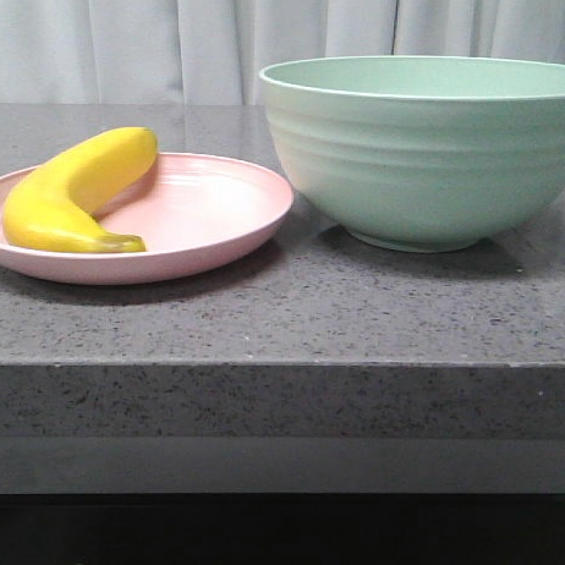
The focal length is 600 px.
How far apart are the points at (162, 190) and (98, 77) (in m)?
0.455
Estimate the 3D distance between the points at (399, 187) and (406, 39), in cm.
58.6
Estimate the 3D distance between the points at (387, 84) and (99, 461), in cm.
32.7
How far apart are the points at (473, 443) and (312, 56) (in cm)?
65.6
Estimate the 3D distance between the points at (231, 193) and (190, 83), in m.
0.447
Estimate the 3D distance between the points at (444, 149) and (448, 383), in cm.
10.6
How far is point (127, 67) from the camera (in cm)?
81.7
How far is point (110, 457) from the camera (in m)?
0.295
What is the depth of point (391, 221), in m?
0.311
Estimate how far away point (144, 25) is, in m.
0.796
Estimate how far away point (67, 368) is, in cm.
25.2
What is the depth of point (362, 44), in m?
0.800
